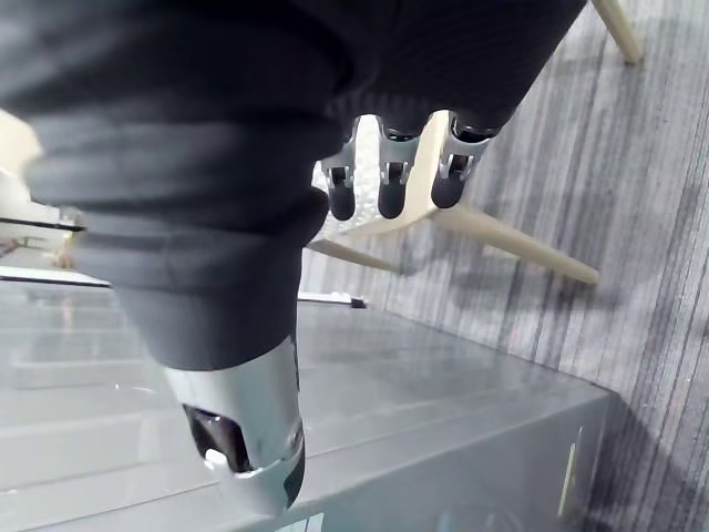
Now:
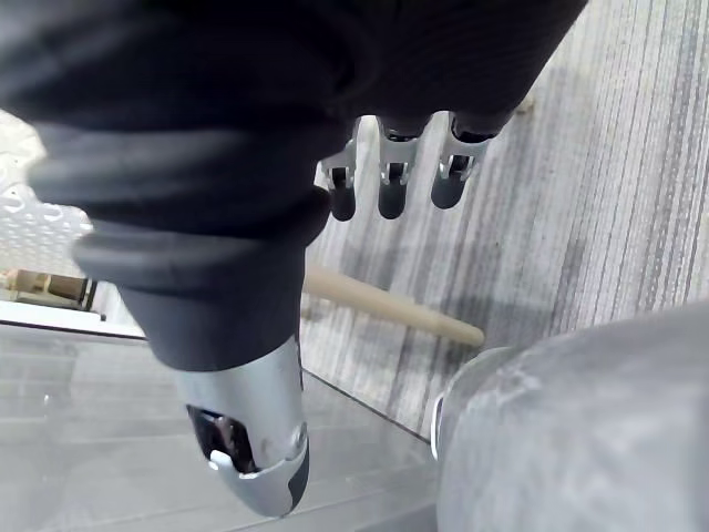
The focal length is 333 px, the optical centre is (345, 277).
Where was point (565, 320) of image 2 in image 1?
[681, 256]
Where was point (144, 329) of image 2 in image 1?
on the gripper
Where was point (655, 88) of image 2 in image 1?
out of view
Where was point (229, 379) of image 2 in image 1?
on the gripper
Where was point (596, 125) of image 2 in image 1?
[706, 78]
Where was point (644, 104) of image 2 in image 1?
out of view
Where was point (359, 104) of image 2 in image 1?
on the gripper
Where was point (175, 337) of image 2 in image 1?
on the gripper
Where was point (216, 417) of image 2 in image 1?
on the gripper
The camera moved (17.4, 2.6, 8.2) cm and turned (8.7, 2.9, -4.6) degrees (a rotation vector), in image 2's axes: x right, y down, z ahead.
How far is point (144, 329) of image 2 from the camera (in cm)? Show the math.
In image 1: it moves with the camera, so can't triangulate
Depth by eye ≈ 5.9 cm
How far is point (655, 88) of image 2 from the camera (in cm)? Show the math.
In image 1: out of view, so can't triangulate
Depth by eye ≈ 36.8 cm
